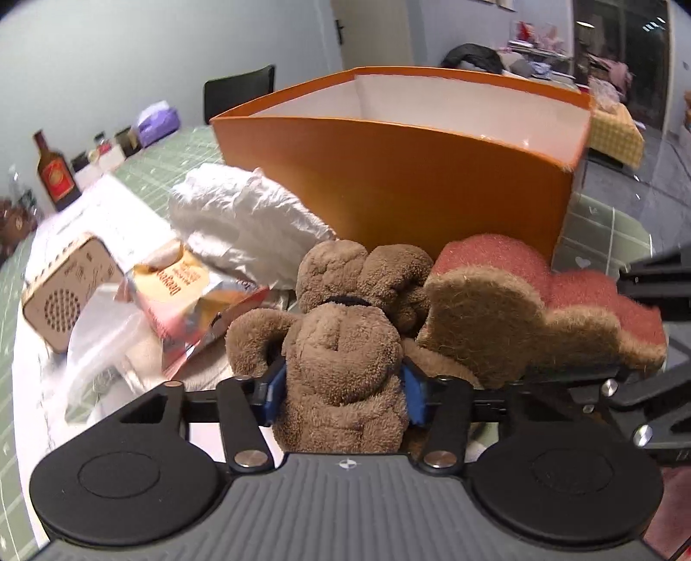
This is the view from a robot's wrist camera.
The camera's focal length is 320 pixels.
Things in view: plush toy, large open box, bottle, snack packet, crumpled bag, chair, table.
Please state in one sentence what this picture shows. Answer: The picture shows a black gripper at a brown plush toy on a cluttered table indoors.
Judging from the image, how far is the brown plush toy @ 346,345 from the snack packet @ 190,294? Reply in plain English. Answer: The brown plush toy @ 346,345 and the snack packet @ 190,294 are 11.7 centimetres apart.
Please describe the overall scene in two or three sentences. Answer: A black gripper is positioned around a brown plush toy on a table covered with a green patterned cloth. Around the toy are a large open box, a crumpled bag, a snack packet and a soft red and brown object. A room with a dark chair and assorted belongings is visible in the background.
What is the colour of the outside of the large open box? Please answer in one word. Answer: Orange
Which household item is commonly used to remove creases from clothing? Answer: A clothes iron
